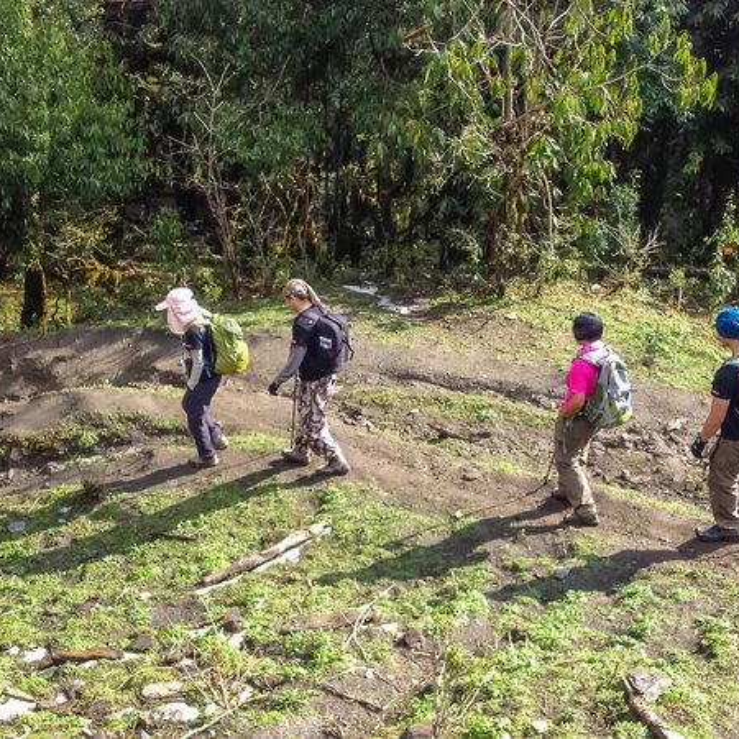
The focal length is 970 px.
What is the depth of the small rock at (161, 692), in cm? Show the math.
Edge pixels: (140, 692), (181, 688)
True size: about 20.6 cm
Apparent size = sqrt((181 - 140)^2 + (692 - 688)^2) = 41 px
Distance from the camera = focal length * true size / apparent size = 970 * 20.6 / 41 = 487.4 cm
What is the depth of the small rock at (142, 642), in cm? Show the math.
Edge pixels: (127, 650), (153, 633)
True size: about 17.0 cm
Apparent size = sqrt((153 - 127)^2 + (650 - 633)^2) = 31 px
Distance from the camera = focal length * true size / apparent size = 970 * 17.0 / 31 = 531.9 cm
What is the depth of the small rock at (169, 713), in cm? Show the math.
Edge pixels: (142, 714), (199, 712)
True size: about 27.8 cm
Apparent size = sqrt((199 - 142)^2 + (714 - 712)^2) = 57 px
Distance from the camera = focal length * true size / apparent size = 970 * 27.8 / 57 = 473.1 cm
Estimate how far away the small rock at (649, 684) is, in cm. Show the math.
Edge pixels: (630, 670), (656, 701)
True size: about 20.5 cm
Apparent size = sqrt((656 - 630)^2 + (701 - 670)^2) = 40 px
Distance from the camera = focal length * true size / apparent size = 970 * 20.5 / 40 = 497.1 cm
